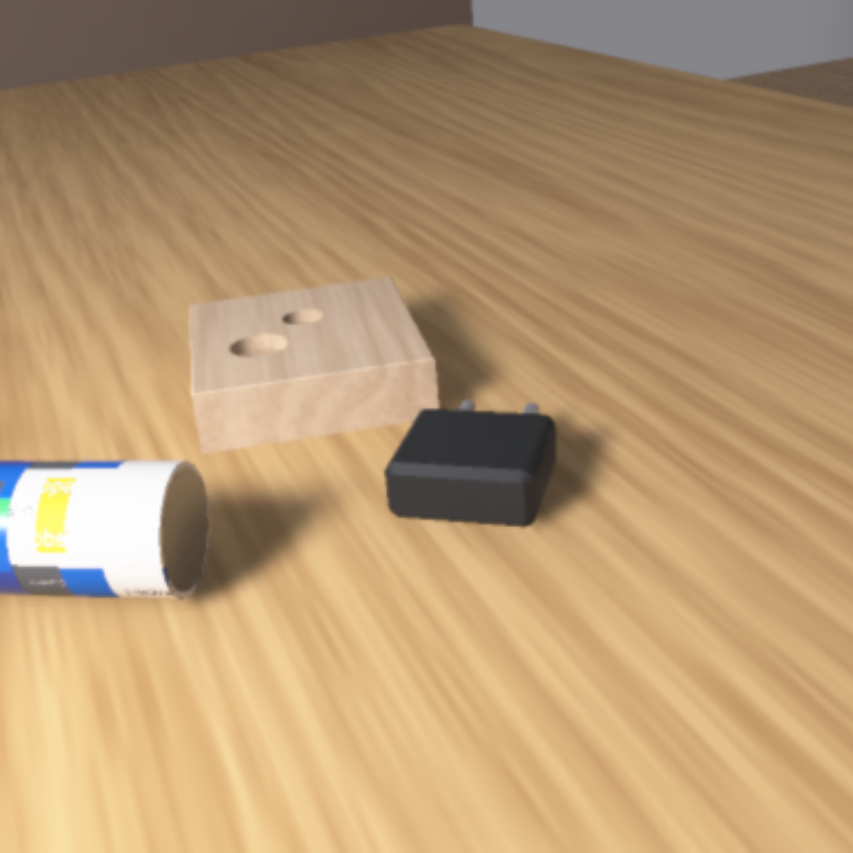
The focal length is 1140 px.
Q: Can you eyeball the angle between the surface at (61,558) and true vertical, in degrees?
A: 6°
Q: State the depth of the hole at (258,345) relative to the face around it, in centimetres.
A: 0.5 centimeters
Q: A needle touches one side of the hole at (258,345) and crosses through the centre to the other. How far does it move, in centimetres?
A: 1.9 centimeters
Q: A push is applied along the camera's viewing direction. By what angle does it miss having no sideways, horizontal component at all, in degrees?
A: 64°
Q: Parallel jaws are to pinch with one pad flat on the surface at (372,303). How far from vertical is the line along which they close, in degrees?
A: 0°
